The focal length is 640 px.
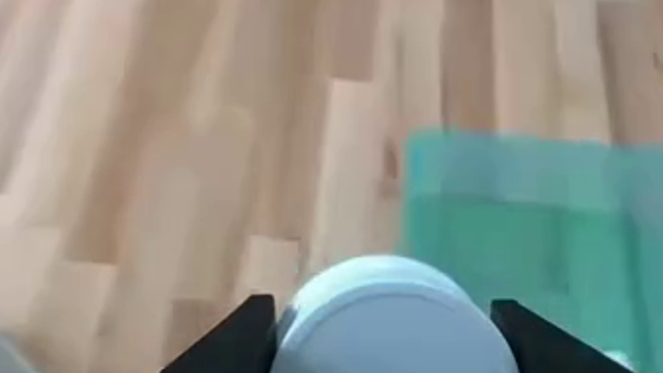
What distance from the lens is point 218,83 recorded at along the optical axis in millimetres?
511

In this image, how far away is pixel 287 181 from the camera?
0.469m

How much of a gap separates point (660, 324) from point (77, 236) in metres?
0.404

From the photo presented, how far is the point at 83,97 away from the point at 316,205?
0.671 feet

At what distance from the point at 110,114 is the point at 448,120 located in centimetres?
26.1

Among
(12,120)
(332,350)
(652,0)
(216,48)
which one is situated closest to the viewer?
(332,350)

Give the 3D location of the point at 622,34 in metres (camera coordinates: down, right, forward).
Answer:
(-0.131, 0.251, 0.553)

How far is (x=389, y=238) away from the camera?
0.449 m

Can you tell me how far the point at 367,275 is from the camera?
91 mm

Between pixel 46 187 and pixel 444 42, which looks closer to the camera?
pixel 46 187

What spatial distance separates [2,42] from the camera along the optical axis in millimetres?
524

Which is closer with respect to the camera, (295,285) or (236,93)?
(295,285)

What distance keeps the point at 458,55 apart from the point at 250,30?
6.87 inches

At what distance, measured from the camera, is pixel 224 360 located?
7.8cm

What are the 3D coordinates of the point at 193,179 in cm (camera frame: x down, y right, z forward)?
(-0.5, -10.1, 46.7)

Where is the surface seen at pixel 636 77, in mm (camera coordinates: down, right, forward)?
(-90, 253, 529)

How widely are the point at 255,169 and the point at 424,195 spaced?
126 mm

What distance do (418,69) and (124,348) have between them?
1.018ft

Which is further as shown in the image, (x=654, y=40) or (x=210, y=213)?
(x=654, y=40)

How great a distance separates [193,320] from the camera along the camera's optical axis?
1.360 feet

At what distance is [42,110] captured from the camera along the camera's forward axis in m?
0.492

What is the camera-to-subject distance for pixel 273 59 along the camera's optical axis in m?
0.525

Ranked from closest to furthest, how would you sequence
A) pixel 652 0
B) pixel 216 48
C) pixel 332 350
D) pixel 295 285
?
pixel 332 350 < pixel 295 285 < pixel 216 48 < pixel 652 0
